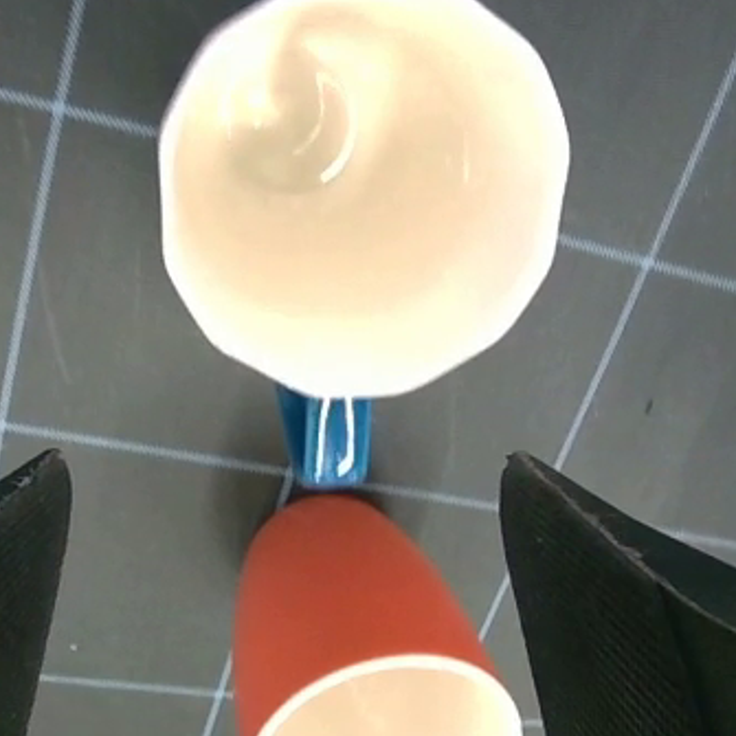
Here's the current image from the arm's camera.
- Ranking the objects by how close they appear to the image's bottom edge, closest first, does the blue cup at (328, 429) rank above the orange mug at (376, 715)?
(A) yes
(B) no
- (B) no
- Would the camera flash's light be weaker by the time it reached the blue cup at (328, 429) than at the orange mug at (376, 715)?
(A) no
(B) yes
- (A) no
